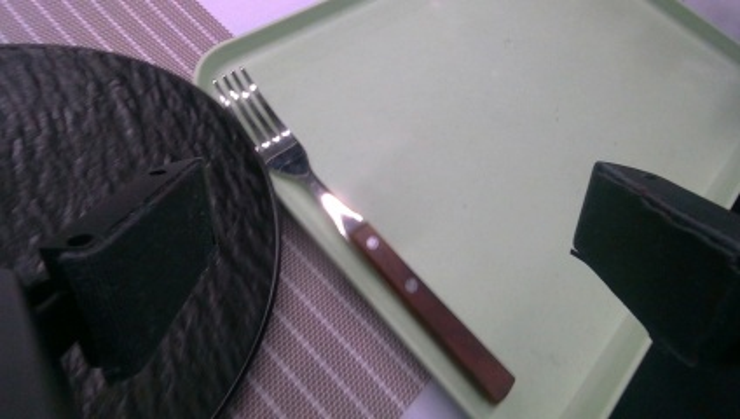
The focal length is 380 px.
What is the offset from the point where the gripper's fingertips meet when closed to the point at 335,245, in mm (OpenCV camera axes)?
(-21, 22, 74)

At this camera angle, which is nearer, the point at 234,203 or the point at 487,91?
the point at 234,203

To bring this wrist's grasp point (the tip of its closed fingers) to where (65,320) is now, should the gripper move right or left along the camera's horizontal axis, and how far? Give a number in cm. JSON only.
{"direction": "left", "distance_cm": 5.2}

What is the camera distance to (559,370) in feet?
0.586

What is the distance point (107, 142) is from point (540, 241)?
0.740 ft

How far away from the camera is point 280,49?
23.4 cm

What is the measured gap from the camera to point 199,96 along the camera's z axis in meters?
0.186

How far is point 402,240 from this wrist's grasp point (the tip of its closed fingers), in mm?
88

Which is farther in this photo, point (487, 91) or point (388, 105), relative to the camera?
point (487, 91)

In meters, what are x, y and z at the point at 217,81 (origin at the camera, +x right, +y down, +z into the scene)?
(-0.087, -0.073, 0.215)

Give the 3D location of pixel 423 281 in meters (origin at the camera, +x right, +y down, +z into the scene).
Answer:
(0.025, 0.034, 0.177)

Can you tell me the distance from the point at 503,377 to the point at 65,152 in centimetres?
22.3

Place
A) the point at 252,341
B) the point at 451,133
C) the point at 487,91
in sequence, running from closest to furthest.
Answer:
the point at 252,341 → the point at 451,133 → the point at 487,91

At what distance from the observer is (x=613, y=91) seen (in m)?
0.275

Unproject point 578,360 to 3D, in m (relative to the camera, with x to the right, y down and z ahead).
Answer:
(0.101, 0.073, 0.183)

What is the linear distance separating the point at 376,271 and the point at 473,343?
2.13 inches

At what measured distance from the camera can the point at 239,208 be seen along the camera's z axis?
0.551ft

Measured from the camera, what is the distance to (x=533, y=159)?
0.232m

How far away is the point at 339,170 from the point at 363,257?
0.050 metres

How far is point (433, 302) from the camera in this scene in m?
0.174

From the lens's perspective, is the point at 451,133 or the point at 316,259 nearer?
the point at 316,259

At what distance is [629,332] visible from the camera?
0.192m

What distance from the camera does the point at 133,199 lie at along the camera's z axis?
0.069 metres

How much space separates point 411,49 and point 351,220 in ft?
0.437

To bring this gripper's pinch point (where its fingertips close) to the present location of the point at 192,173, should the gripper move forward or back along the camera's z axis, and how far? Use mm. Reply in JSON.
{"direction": "back", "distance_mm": 27}

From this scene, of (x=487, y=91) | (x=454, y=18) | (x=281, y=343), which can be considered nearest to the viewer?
(x=281, y=343)
